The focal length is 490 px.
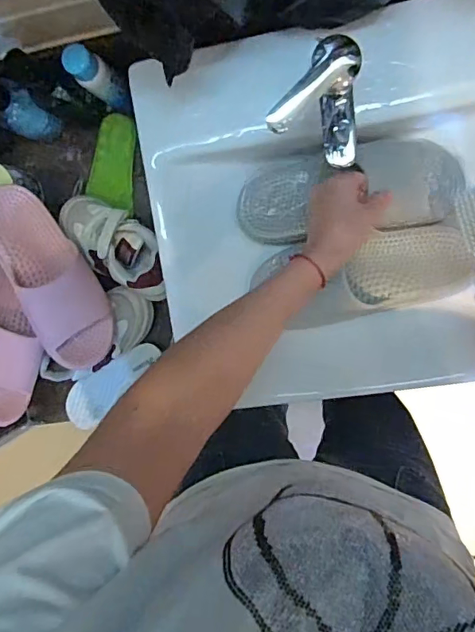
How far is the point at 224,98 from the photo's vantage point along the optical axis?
55.6 centimetres

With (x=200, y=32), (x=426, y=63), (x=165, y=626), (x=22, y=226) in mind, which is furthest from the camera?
(x=22, y=226)

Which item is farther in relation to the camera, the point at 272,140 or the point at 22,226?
the point at 22,226

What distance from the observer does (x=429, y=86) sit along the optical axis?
20.69 inches

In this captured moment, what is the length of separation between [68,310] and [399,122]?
44.6 cm

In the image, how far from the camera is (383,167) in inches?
22.51

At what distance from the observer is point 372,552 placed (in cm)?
27.4

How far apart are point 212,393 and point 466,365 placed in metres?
0.305

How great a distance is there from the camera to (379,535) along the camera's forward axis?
290 millimetres

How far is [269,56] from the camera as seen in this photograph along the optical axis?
0.538 meters

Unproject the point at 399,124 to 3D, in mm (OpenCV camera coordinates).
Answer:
(184, -219, 549)

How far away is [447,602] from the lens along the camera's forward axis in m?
0.247

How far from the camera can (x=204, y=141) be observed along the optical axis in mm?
567

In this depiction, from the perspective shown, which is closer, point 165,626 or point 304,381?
point 165,626

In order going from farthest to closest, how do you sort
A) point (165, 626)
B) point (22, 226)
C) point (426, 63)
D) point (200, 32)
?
point (22, 226), point (426, 63), point (200, 32), point (165, 626)

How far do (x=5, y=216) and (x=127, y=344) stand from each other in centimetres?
22.9

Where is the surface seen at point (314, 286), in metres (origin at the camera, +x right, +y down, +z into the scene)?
(0.072, -0.028, 0.454)

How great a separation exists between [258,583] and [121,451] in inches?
5.49

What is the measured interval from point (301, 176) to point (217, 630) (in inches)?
18.52

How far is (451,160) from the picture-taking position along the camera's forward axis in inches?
21.72

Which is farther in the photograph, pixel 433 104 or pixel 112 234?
pixel 112 234

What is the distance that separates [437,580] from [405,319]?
0.350m

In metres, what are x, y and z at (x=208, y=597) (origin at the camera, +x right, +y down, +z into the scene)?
(-0.014, 0.139, 0.248)
